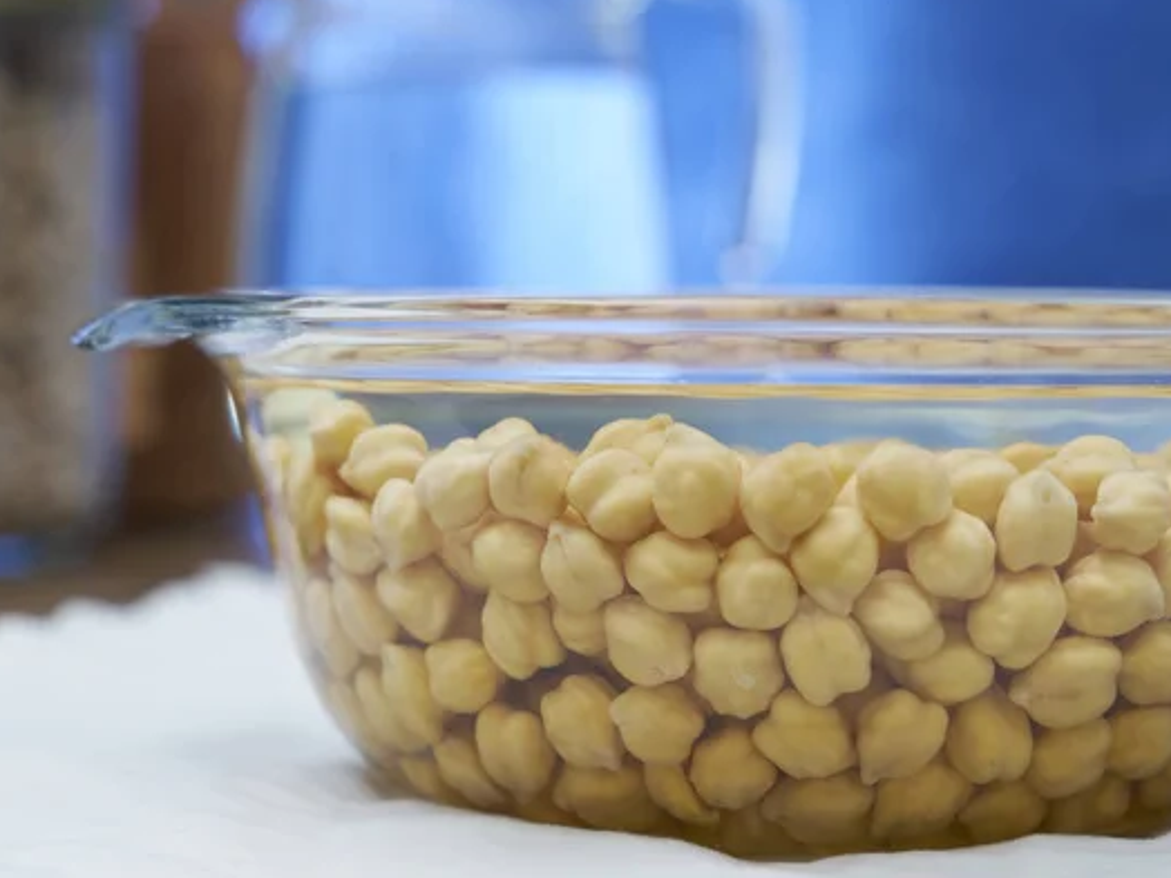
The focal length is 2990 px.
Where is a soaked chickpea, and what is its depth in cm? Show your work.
Position in the image: (787, 494)
Endpoints: (758, 539), (816, 450)
Apparent size = √((816 - 758)² + (539 - 450)²) = 106 px
Physical size ≈ 1.4 cm
Depth = focal length · physical size / apparent size = 2990 · 1.4 / 106 = 39.5 cm
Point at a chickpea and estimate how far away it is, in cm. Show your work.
Position in the image: (1069, 682)
Endpoints: (1022, 707), (1120, 655)
Apparent size = √((1120 - 1022)² + (707 - 655)²) = 111 px
Physical size ≈ 1.5 cm
Depth = focal length · physical size / apparent size = 2990 · 1.5 / 111 = 40.4 cm
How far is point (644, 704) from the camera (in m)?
0.394
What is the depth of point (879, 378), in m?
0.398
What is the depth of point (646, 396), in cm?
40.1
